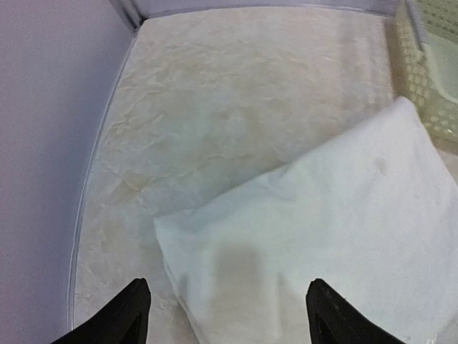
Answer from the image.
Input: If the hand keeps moving straight where it points, how far until the fingertips are level with the white garment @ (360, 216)?
Output: 9.7 cm forward.
Input: Work out how much the end effector should move sideways and vertically to point at the basket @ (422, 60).
Output: 20.2 cm right and 11.3 cm up to line up with the basket.
Input: Compute the distance along the gripper's forward axis from the finger tips to the basket.
Output: That'd be 14.9 cm.
Input: Where is the white garment left-right relative to the gripper fingers, and how far?
Output: That's 11.9 cm right.
